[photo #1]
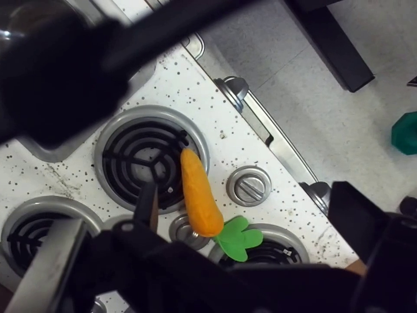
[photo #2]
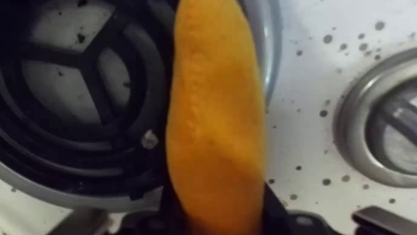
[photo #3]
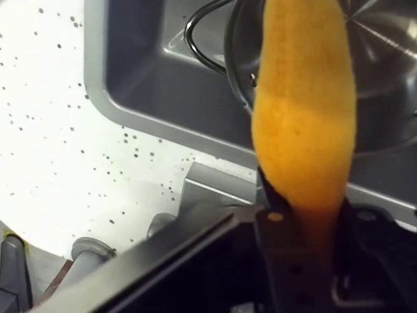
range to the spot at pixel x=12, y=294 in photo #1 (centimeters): 42.2
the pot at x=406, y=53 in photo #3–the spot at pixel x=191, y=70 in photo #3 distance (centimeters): 13.8
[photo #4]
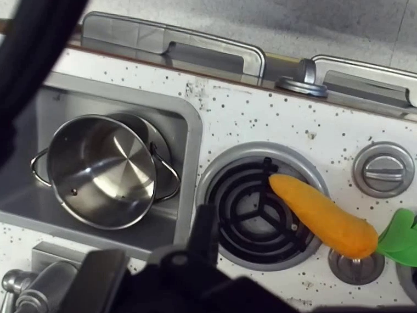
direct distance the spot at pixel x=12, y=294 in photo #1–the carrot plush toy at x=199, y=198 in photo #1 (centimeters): 30.2
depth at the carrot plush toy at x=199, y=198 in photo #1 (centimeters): 35.0
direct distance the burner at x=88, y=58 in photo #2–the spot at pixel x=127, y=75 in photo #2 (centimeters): 1.6
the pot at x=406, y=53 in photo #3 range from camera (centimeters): 24.1
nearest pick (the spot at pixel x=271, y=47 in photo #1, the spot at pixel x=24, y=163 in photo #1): spot at pixel x=24, y=163 in photo #1
